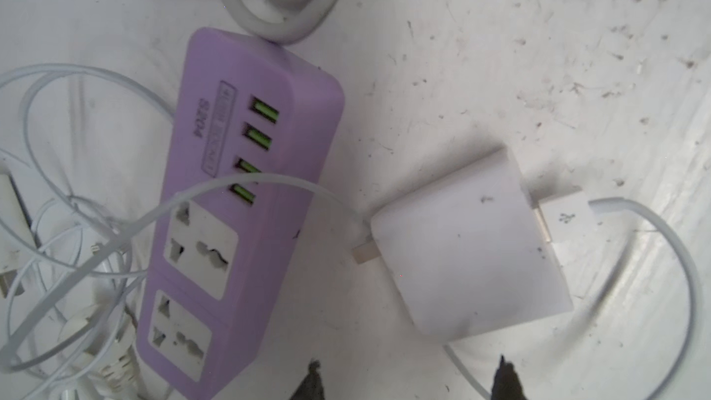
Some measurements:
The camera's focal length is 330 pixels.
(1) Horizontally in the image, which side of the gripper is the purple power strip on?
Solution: Left
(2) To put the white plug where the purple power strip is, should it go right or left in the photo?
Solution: Left
